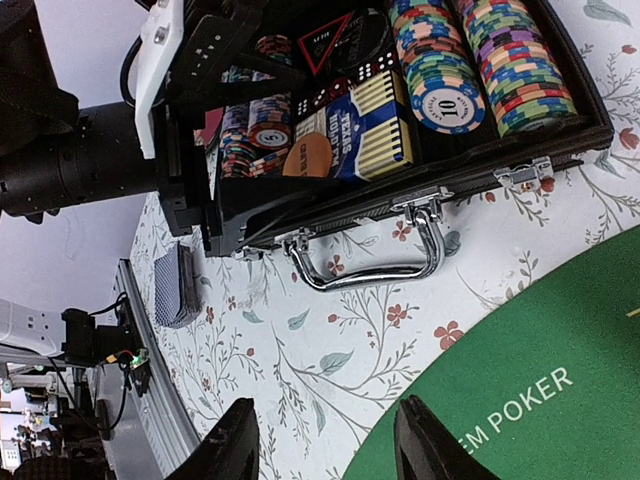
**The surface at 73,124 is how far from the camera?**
It's 0.140 m away.

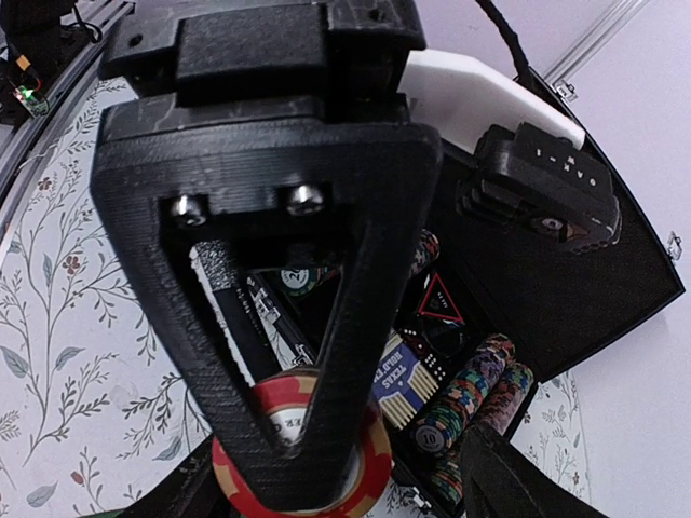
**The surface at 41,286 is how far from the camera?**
It's 0.223 m away.

